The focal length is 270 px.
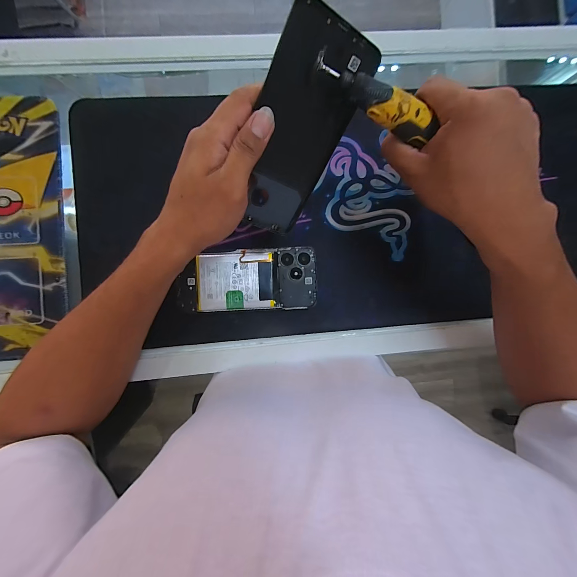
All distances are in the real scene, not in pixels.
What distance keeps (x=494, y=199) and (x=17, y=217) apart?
0.472 meters

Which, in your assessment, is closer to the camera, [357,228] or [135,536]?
[135,536]

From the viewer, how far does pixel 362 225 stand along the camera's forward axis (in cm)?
33.7

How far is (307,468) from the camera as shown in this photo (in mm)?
171

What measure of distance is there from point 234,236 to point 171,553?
269 millimetres

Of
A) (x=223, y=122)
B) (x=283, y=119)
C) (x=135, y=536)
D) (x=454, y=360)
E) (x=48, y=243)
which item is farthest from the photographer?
(x=454, y=360)

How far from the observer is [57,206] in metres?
0.310

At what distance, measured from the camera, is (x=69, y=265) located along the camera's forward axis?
311 millimetres

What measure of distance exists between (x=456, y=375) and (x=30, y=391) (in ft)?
5.658

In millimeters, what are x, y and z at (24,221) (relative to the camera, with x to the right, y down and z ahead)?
(-300, -76, 303)

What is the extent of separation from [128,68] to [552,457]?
0.582m

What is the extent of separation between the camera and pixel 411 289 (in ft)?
1.127

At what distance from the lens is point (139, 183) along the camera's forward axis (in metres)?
0.337

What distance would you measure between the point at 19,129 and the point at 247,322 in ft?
1.121

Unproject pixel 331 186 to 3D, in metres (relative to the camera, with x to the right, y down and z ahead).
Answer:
(0.054, -0.126, 0.333)

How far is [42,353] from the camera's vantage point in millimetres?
241

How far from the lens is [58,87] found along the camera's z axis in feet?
1.504

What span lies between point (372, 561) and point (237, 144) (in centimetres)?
25.9

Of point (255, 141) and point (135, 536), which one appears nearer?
point (135, 536)

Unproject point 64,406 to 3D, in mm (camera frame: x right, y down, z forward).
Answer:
(-193, 102, 235)

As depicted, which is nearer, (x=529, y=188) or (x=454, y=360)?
(x=529, y=188)

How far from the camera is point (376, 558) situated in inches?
5.24

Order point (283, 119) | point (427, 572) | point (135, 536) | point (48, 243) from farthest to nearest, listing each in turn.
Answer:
point (48, 243) > point (283, 119) > point (135, 536) > point (427, 572)
